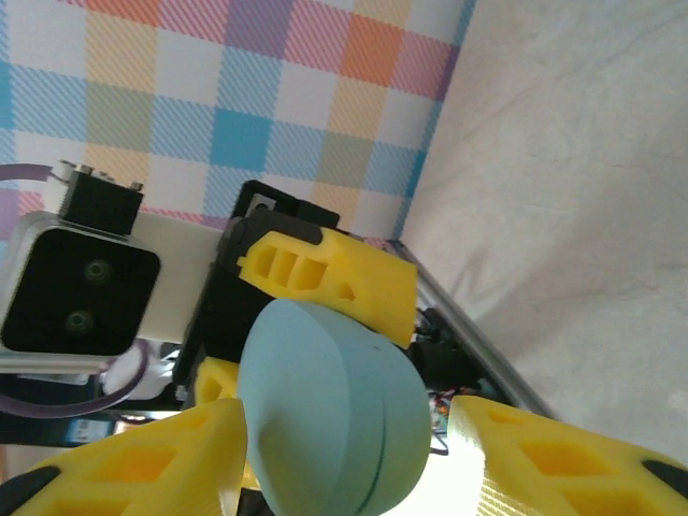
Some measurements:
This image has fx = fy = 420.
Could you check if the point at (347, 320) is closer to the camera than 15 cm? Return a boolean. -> true
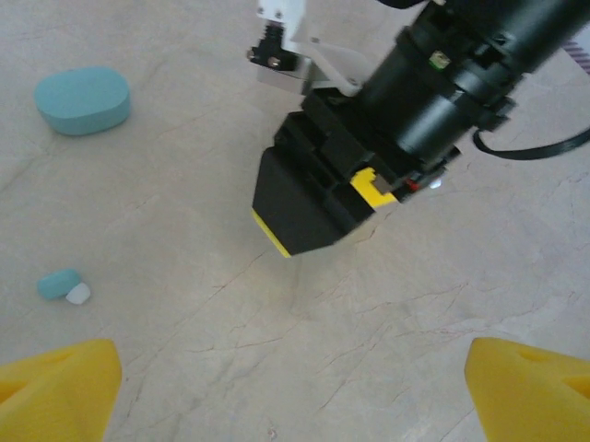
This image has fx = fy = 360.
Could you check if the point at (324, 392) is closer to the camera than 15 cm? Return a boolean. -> false
